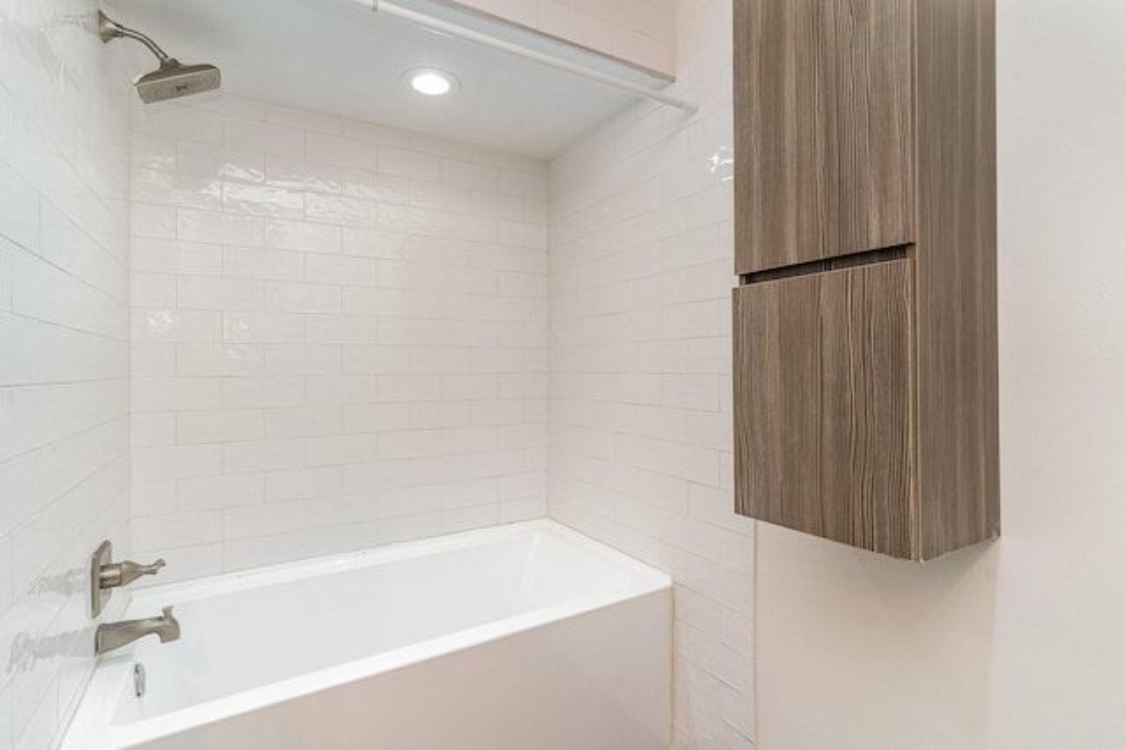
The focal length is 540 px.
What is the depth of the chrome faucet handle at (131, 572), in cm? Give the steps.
Endpoints: (91, 615), (165, 561)
Actual size ≈ 24.2 cm
Size in pixels = √((165 - 91)² + (615 - 561)²) = 92 px
Depth = focal length · actual size / size in pixels = 540 · 24.2 / 92 = 142.0 cm
